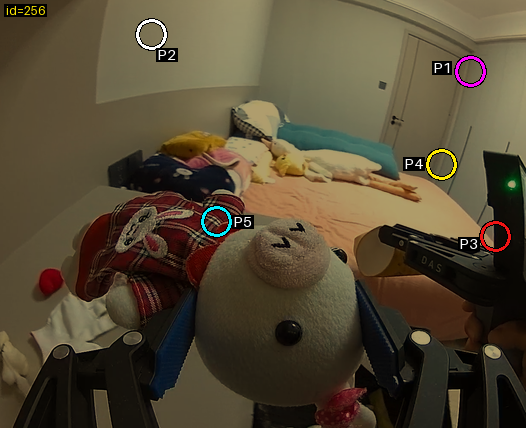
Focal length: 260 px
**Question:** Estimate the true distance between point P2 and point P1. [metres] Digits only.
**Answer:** 3.526

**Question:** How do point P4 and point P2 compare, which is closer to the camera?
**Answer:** point P2

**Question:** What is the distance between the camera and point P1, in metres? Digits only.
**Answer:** 2.166

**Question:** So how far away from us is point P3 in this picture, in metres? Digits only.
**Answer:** 0.118

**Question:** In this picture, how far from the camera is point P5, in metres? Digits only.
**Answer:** 0.143

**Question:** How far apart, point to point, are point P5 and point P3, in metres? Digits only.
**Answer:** 0.175

